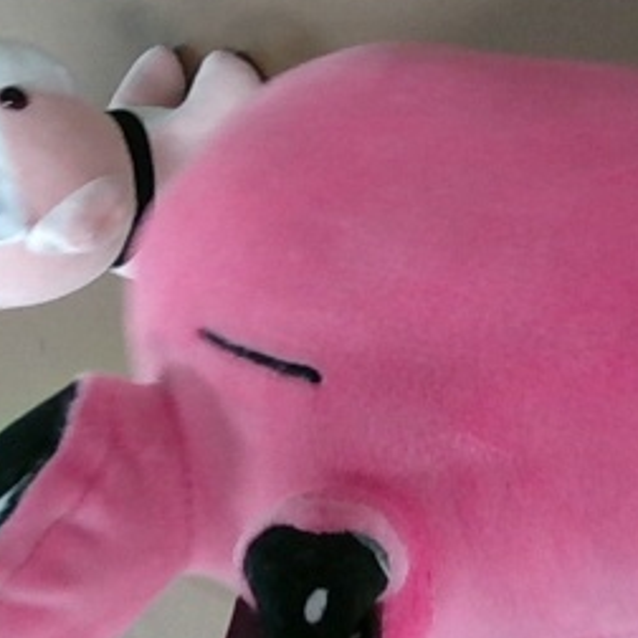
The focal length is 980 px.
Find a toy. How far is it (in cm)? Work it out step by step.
Pixel: (8, 191)
Edges: (54, 298), (64, 68)
Size in the image = √((64 - 54)² + (298 - 68)²) = 230 px
Real size ≈ 9.6 cm
Depth = focal length × real size / size in the image = 980 × 9.6 / 230 = 40.9 cm
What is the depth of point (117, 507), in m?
0.17
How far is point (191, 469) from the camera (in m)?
0.18
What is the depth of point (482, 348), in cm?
17.5
